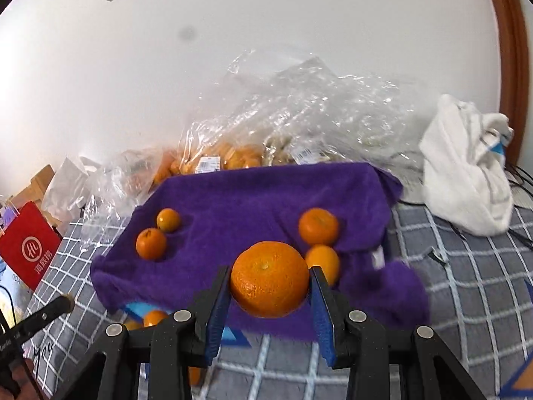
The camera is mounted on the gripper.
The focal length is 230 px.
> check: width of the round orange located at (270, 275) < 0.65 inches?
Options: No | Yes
No
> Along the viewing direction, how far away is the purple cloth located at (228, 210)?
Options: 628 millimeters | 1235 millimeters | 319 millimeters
319 millimeters
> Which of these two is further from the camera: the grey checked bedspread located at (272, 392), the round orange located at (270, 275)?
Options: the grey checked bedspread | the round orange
the grey checked bedspread
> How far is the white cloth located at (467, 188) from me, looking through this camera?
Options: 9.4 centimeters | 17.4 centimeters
17.4 centimeters
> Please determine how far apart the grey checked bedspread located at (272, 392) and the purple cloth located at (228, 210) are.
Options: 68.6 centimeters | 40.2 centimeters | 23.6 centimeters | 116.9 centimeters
23.6 centimeters
